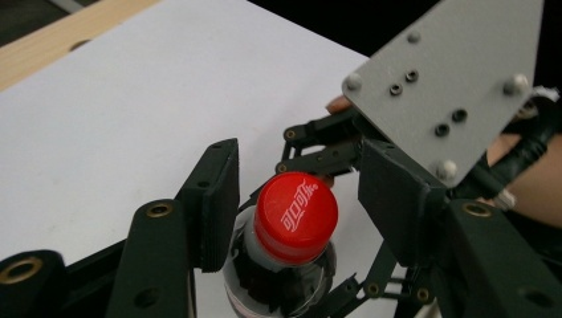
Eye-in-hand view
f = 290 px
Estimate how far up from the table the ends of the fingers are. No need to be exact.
approximately 20 cm
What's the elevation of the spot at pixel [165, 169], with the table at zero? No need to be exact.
approximately 0 cm
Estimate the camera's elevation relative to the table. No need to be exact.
approximately 29 cm
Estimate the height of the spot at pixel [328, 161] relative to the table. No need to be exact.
approximately 15 cm
